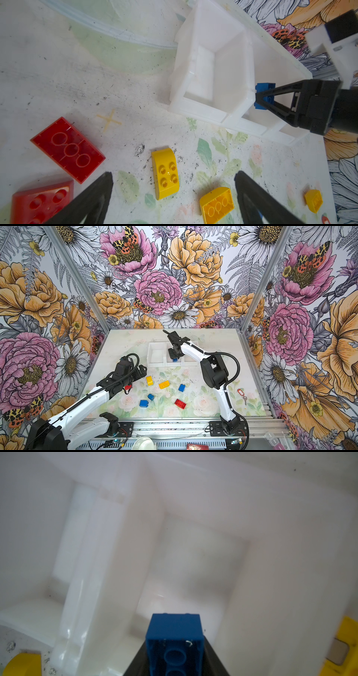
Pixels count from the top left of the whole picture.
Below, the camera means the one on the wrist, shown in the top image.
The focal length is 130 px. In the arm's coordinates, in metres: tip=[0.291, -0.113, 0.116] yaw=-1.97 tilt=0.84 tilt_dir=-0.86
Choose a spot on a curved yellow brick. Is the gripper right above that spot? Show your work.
Curved yellow brick: pixel (166, 173)
Going straight down, the gripper lands at: (141, 162)
Offset right in the image ~ 0.029 m
Offset up in the image ~ -0.013 m
Image right, in the arm's axes = (cos(yaw), sin(yaw)) = (cos(-1.97), sin(-1.97)) = (-0.389, -0.921)
Image up, in the arm's axes = (-sin(yaw), cos(yaw)) = (0.921, -0.389)
Move = offset right * image right + offset up * image up = 0.029 * (-0.389, -0.921) + (-0.013) * (0.921, -0.389) = (-0.023, -0.022) m
New position = tip + move = (0.291, -0.113) + (-0.023, -0.022) = (0.268, -0.135) m
Distance to move = sqrt((-0.023)**2 + (-0.022)**2) = 0.032 m
Lined up (within 0.02 m)? 0.032 >= 0.02, so no
